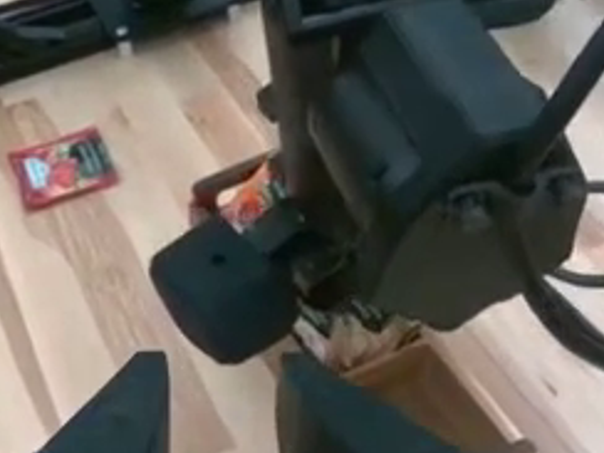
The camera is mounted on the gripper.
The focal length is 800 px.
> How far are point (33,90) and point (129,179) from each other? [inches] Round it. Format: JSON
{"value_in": 6}
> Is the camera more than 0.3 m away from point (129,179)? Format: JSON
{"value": true}
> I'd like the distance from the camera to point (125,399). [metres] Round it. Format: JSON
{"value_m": 0.09}
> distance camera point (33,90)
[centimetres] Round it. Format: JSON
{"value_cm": 68}
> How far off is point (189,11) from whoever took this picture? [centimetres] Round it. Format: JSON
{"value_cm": 72}
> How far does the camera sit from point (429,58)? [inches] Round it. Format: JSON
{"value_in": 9}
